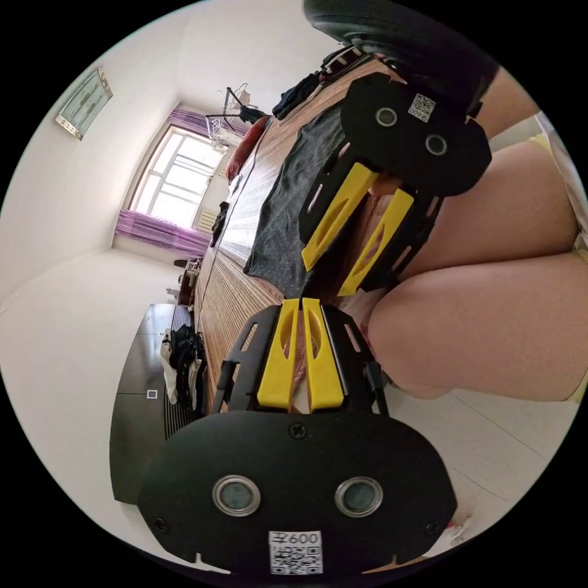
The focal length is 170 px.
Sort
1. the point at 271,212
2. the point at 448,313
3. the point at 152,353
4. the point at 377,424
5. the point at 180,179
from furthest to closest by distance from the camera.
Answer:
1. the point at 180,179
2. the point at 152,353
3. the point at 271,212
4. the point at 448,313
5. the point at 377,424

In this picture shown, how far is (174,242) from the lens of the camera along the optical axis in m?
3.947

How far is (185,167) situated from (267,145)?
466.1 centimetres

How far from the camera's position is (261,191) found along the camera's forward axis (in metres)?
0.905

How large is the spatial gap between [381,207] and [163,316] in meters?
3.090

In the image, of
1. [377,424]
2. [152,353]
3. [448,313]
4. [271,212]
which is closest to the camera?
[377,424]

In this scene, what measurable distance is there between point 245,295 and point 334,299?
0.497 m

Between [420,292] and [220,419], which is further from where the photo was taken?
[420,292]

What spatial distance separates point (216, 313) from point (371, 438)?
1.185m

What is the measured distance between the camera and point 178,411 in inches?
42.95

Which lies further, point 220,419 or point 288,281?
point 288,281

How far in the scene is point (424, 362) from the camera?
19.4cm

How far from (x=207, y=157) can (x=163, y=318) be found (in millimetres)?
4713

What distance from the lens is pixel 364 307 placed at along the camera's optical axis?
311 mm

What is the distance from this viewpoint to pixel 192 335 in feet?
4.219

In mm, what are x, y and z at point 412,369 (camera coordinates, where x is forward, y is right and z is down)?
(220, 179, 108)

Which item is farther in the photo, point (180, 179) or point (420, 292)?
point (180, 179)

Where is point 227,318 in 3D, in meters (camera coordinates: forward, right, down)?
(0.881, -0.377, 0.101)

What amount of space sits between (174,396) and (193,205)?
503.5cm

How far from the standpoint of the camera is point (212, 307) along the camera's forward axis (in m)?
1.215

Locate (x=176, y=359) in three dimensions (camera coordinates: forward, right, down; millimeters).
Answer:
(1029, -879, 435)

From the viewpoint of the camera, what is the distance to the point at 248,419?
48mm

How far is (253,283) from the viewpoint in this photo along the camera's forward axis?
688 mm
